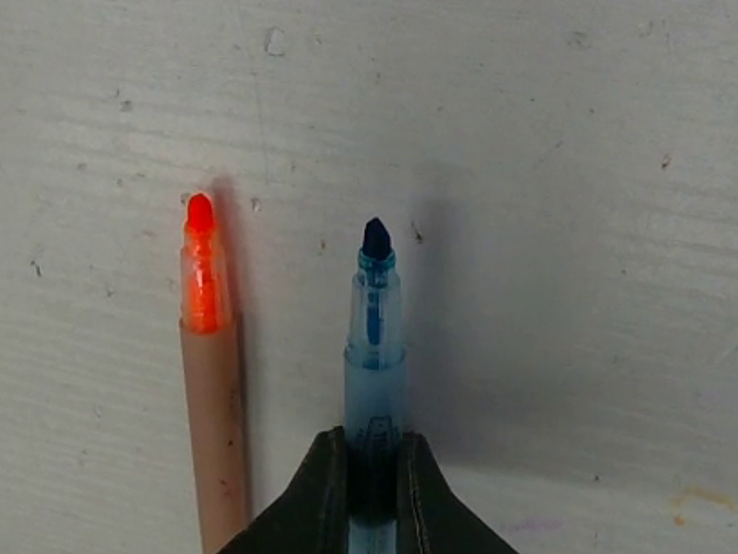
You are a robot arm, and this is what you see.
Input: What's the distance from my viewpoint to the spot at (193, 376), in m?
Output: Looks like 0.141 metres.
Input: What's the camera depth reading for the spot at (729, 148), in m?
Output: It's 0.110 metres away.
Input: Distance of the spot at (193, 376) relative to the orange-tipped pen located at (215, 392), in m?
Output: I get 0.006 metres.
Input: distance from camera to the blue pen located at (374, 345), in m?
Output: The depth is 0.124 metres.
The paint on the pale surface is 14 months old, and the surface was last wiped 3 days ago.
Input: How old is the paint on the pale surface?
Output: The paint on the pale surface is 14 months old.
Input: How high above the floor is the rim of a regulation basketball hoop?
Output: A regulation basketball rim is 10 feet, or about 3.05 metres, above the floor.
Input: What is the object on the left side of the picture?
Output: An orange marker
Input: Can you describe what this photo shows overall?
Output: Two uncapped markers, one with an orange tip and one with a blue tip, are seen from above on a pale, scuffed surface. The dark jaws of a gripper are positioned around the blue one at the bottom of the view.
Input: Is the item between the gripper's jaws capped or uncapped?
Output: It is uncapped, with its tip exposed.
